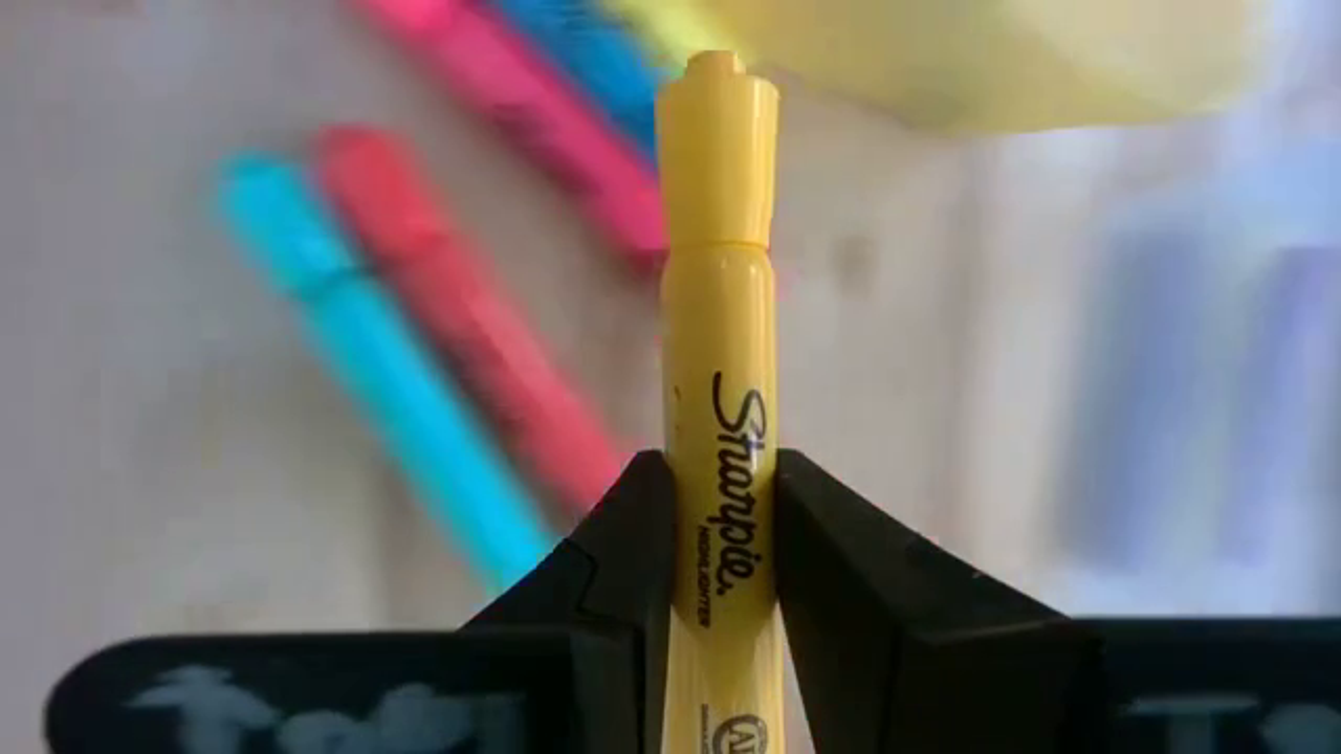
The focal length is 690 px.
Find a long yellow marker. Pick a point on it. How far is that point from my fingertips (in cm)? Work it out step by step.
Where the fingertips would meet: at (732, 491), depth: about 10.9 cm
Long yellow marker: at (719, 105), depth: about 9.0 cm
Ahead = object depth - fingertip depth = 9.0 - 10.9 = -1.9 cm
Right of the fingertips: about -0.4 cm
Down from the fingertips: about -5.4 cm
Distance = sqrt(ahead^2 + right^2 + down^2) = sqrt((-1.9)^2 + (-0.4)^2 + (-5.4)^2) = 5.7 cm
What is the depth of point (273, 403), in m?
0.15
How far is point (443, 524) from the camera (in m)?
0.16
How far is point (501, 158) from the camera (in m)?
0.16
